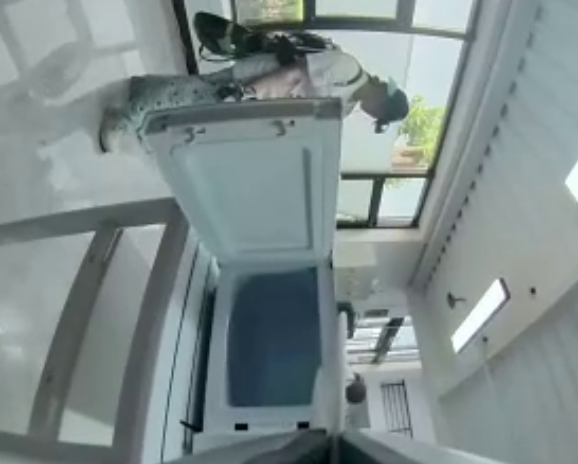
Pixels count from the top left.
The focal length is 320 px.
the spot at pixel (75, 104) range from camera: 4.0 feet
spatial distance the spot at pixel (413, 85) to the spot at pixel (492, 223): 4.9 feet
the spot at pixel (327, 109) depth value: 1.1 feet
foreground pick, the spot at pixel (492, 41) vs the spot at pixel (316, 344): the spot at pixel (316, 344)
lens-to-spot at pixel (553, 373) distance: 5.3 feet
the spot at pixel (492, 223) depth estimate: 8.7 feet
